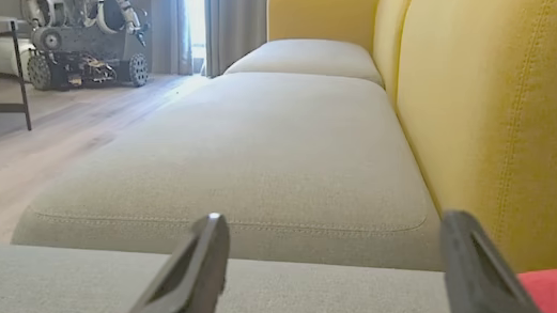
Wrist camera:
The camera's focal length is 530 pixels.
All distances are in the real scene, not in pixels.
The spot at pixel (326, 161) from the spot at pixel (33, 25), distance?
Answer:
327.0 centimeters.
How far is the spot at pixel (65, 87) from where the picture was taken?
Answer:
334.6 centimeters.
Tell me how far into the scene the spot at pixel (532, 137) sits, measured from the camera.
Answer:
52.6 centimeters.
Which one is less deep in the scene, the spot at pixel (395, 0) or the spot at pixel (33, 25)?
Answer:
The spot at pixel (395, 0).
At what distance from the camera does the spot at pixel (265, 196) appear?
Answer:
68.2 centimeters.
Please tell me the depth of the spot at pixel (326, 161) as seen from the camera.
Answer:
79.5 centimeters.
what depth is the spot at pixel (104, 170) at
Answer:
76.1 centimeters.
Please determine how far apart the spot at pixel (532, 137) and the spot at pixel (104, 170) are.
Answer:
55.8 centimeters.
